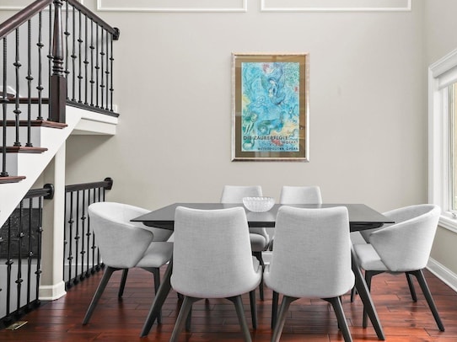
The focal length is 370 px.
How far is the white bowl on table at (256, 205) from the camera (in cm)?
286.7
